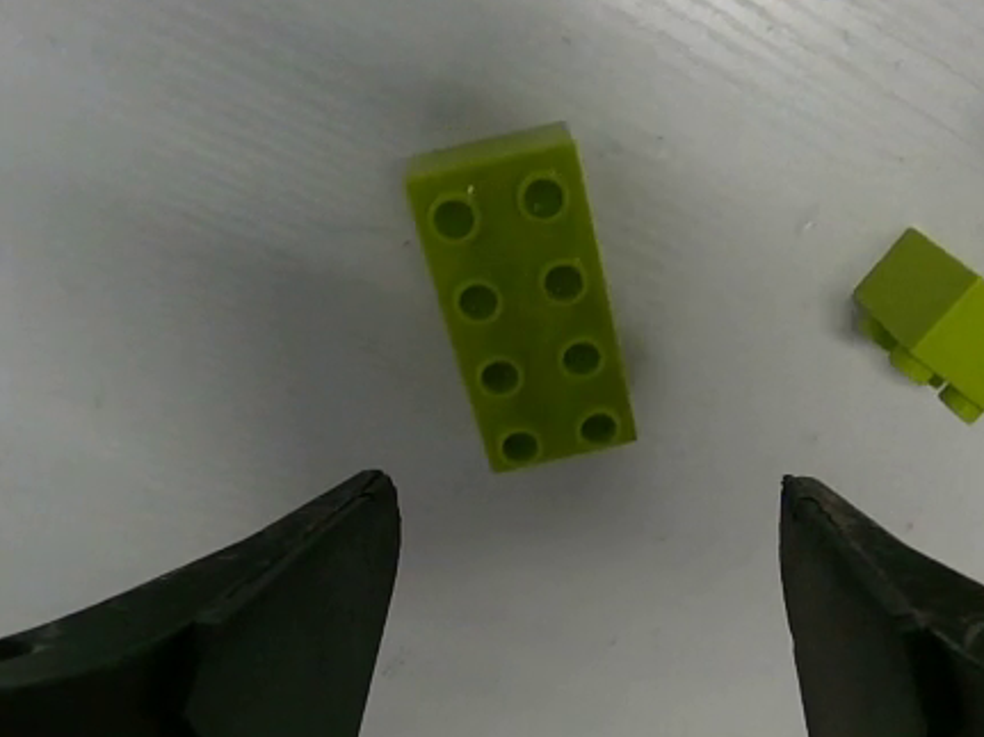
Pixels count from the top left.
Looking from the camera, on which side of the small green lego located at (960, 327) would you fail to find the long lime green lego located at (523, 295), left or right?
right
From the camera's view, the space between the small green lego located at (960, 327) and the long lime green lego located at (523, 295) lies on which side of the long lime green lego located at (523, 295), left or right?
right
